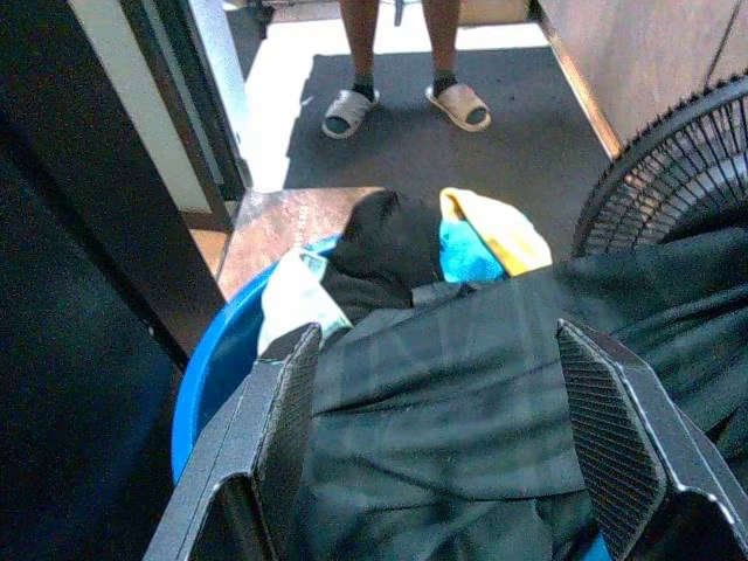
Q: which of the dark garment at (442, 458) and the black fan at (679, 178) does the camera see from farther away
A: The black fan.
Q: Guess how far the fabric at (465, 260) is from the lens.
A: Around 37.5 centimetres.
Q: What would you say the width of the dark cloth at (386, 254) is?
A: Around 8.1 centimetres.
